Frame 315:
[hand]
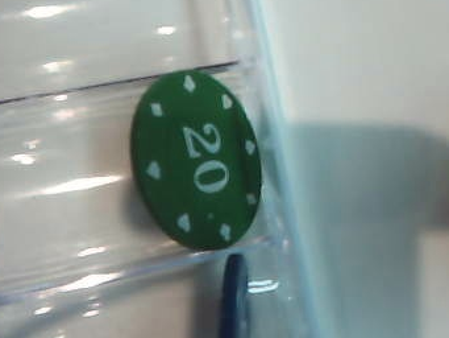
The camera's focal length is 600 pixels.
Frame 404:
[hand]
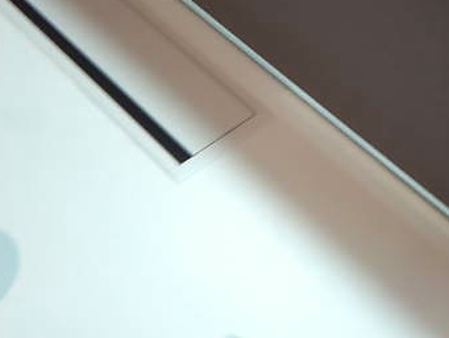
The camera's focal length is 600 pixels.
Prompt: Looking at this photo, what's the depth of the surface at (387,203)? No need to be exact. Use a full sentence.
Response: The distance from the camera to the surface at (387,203) is 517 millimeters.

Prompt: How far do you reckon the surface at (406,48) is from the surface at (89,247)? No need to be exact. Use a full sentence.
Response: A straight line from the surface at (406,48) to the surface at (89,247) would be 280 millimeters long.

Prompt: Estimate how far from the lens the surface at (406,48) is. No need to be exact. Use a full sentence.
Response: The z-distance from the camera to the surface at (406,48) is 424 millimeters.

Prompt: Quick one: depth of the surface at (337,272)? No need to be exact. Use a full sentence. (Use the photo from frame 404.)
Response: Relative to the camera, the surface at (337,272) sits at a depth of 475 millimeters.

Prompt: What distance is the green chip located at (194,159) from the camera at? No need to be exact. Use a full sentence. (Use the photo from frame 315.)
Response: The depth of the green chip located at (194,159) is 133 millimeters.

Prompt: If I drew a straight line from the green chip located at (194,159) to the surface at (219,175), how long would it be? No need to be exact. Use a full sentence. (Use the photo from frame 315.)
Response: From the green chip located at (194,159) to the surface at (219,175) it is 7 millimeters.

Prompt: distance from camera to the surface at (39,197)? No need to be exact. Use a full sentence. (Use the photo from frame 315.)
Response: Seen from the camera, the surface at (39,197) lies at a depth of 151 millimeters.

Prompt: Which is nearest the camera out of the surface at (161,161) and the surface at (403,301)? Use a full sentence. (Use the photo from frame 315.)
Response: The surface at (161,161) and the surface at (403,301) differ in depth, and the closer of them is the surface at (161,161).

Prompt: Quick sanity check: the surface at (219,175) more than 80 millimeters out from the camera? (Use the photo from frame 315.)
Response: Yes

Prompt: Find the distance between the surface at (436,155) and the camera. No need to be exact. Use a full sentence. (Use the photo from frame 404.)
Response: The distance from the camera to the surface at (436,155) is 465 millimeters.

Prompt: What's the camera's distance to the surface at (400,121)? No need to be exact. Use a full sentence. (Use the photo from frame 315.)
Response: The estimated depth of the surface at (400,121) from the camera is 157 millimeters.

